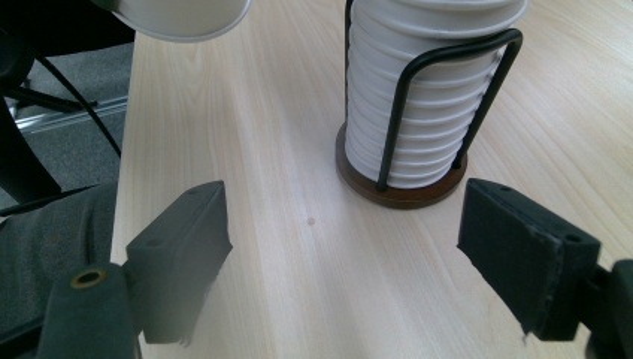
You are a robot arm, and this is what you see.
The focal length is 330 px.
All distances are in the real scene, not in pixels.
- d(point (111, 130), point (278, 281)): 1.286 metres
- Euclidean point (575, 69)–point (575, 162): 0.126 metres
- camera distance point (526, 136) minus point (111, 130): -0.948 metres
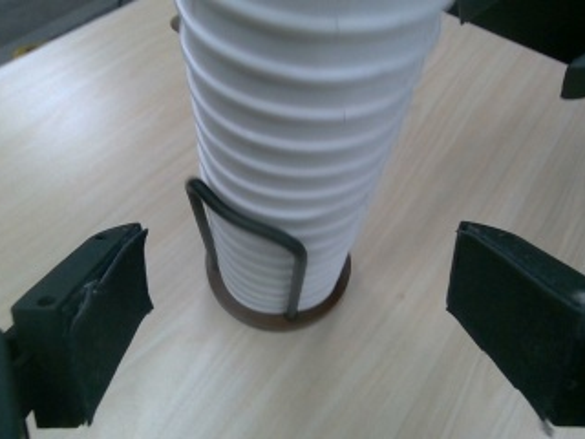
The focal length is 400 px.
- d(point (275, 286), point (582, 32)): 0.624 metres
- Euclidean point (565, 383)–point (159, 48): 0.471 metres
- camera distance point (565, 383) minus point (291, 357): -0.202 metres
